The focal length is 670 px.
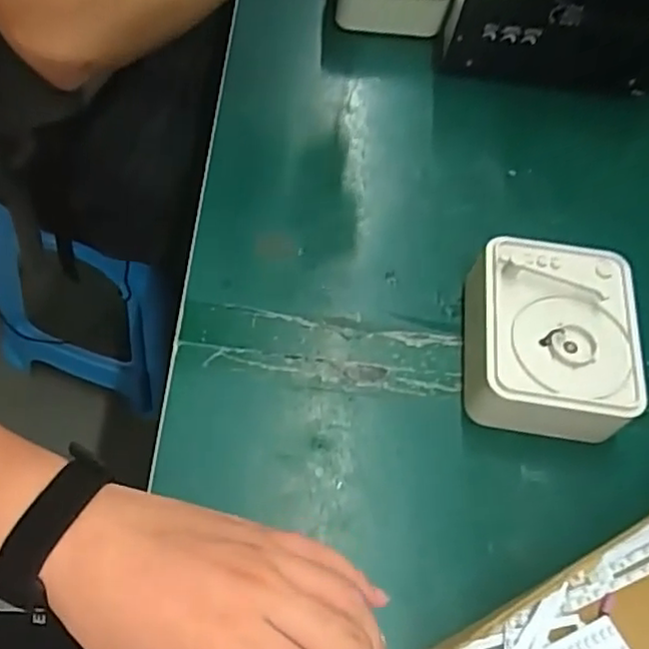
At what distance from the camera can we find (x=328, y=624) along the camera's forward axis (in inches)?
10.82

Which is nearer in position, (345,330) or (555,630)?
(555,630)

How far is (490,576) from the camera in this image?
0.411 meters

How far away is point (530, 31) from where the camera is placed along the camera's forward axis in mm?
601

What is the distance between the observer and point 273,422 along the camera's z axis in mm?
436

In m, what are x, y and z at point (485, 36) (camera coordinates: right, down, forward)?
(0.125, -0.230, 0.607)

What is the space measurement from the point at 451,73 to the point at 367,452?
368 millimetres

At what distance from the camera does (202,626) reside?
24.7 centimetres

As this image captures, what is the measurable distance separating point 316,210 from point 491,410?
207mm

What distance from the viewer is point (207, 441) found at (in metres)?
0.422

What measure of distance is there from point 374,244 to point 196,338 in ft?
0.519

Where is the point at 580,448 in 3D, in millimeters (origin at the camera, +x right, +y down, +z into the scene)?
(165, 84, 461)

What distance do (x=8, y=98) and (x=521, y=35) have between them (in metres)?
0.431

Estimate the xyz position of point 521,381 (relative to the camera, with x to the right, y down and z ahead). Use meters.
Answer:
(0.117, 0.037, 0.428)

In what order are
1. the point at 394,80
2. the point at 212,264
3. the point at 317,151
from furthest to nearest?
the point at 394,80 → the point at 317,151 → the point at 212,264

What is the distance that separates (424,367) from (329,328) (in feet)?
0.232

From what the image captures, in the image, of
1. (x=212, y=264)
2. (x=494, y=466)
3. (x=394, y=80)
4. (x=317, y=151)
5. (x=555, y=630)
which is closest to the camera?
(x=555, y=630)

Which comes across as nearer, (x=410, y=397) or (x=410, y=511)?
(x=410, y=511)

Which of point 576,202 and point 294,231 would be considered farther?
point 576,202

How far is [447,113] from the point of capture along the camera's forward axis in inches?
24.03

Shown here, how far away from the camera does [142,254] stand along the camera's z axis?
2.559 feet

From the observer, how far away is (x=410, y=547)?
0.409 m
